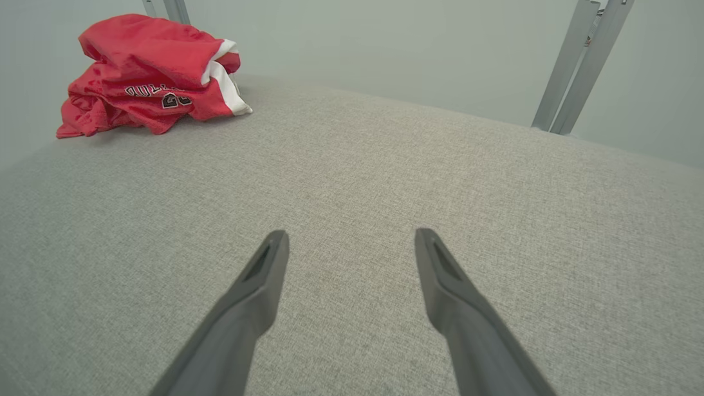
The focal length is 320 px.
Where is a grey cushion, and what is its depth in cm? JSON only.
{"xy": [92, 252], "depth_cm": 25.8}
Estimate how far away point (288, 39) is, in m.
0.804
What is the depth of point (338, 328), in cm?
19.6
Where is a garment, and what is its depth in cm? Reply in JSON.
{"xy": [155, 78], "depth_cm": 34.7}
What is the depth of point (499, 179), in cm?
29.0
